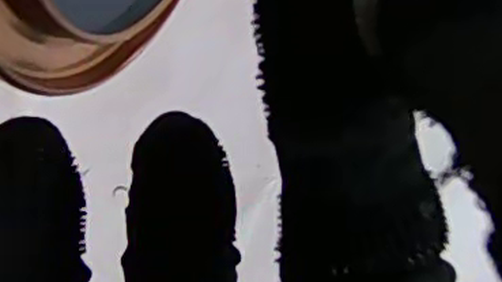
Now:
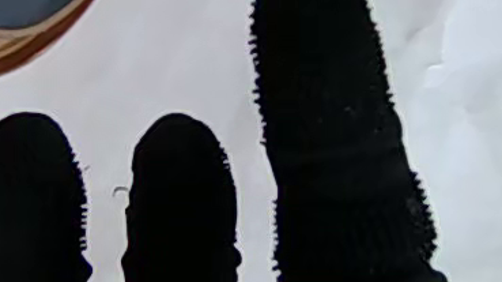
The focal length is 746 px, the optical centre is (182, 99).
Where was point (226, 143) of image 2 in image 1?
hidden
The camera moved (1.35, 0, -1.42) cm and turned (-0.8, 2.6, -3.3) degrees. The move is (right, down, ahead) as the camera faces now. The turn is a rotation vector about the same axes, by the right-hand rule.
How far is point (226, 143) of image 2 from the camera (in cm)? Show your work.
Same point in image 1: hidden, so can't triangulate
Depth by eye ≈ 33.0 cm
